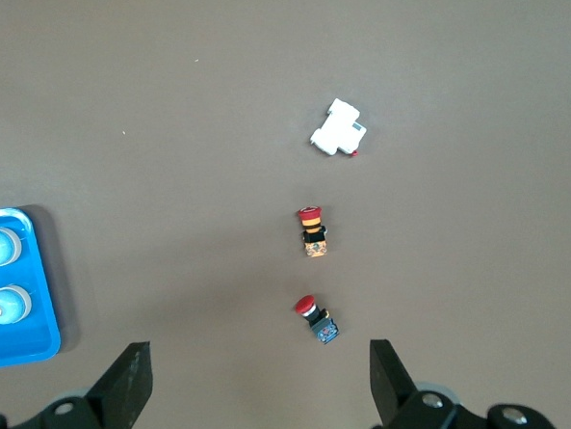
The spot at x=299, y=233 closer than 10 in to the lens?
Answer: no
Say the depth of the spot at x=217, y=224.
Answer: Roughly 24.6 in.
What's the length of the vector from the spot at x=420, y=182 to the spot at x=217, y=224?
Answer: Straight line: 13.5 in.
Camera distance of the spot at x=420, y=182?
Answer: The spot at x=420, y=182 sits about 23.9 in away.
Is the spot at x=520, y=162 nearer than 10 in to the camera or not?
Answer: no
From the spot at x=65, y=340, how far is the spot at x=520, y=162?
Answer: ~32.8 in
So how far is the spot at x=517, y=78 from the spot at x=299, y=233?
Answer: I'd say 16.7 in.
